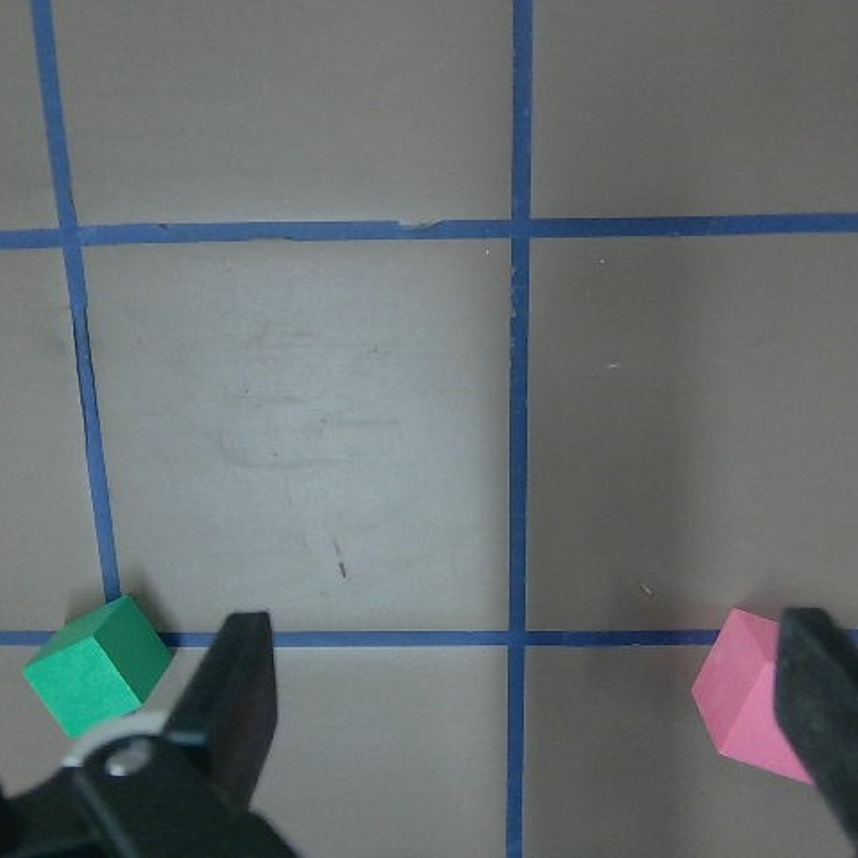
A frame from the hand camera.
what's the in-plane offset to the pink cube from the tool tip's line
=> right: 5.0 inches and down: 6.4 inches
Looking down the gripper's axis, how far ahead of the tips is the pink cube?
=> around 10.6 inches
